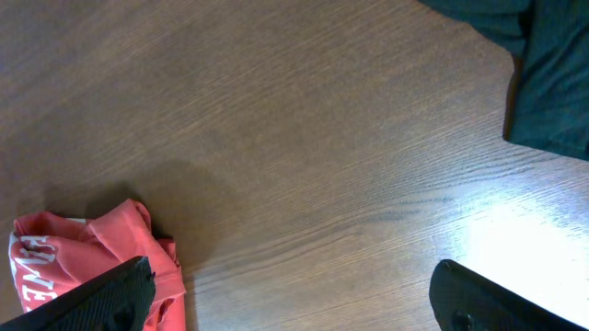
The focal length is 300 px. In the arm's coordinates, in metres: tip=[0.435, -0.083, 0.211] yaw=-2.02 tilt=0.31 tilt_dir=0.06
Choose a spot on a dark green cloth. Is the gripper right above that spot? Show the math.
Dark green cloth: at (538, 28)
Where the gripper would land: (326, 165)
Gap right in the picture ≈ 0.173 m
Gap up in the picture ≈ 0.122 m
Picture right, in the arm's axes = (cos(yaw), sin(yaw)) = (cos(-2.02), sin(-2.02)) = (-0.434, -0.901)
Picture up, in the arm's axes = (-sin(yaw), cos(yaw)) = (0.901, -0.434)
Move = gap right × picture right + gap up × picture up = 0.173 × (-0.434, -0.901) + 0.122 × (0.901, -0.434) = (0.035, -0.209) m
New position = tip + move = (0.435, -0.083) + (0.035, -0.209) = (0.470, -0.292) m
Length of the move = √(0.035² + (-0.209)²) = 0.212 m
Lined up (within 0.02 m)? 0.212 ≥ 0.02, so no
